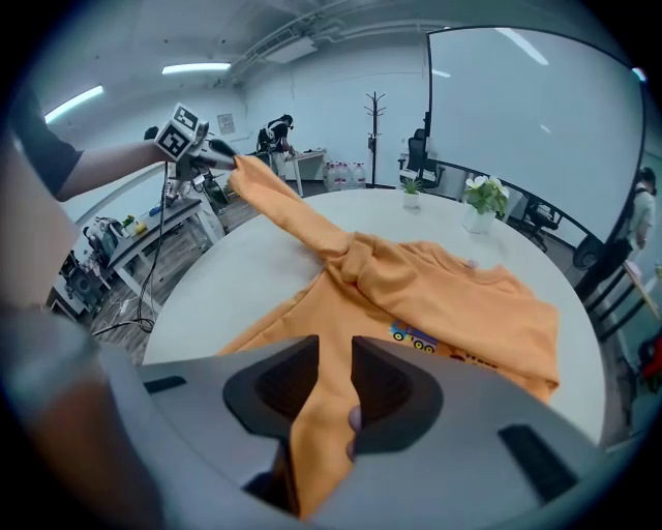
Of point (333, 269) and point (379, 179), the one farther from the camera is point (379, 179).
In this image, the depth of point (471, 230) is roughly 33.1 centimetres.
From the lens, point (335, 400) is about 11.9 centimetres away.
Of point (359, 199) and point (342, 177), the lower depth value goes to point (359, 199).
The camera is separated from point (335, 270) by 21.7 centimetres.
A string stretched from point (471, 230) to point (335, 400) would measure 46.5 centimetres.
